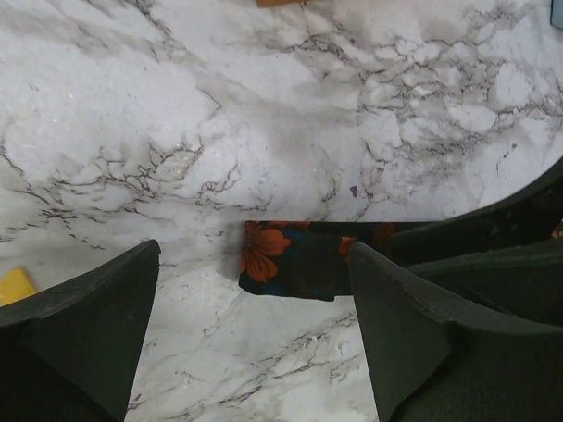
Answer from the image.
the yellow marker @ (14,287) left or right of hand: Left
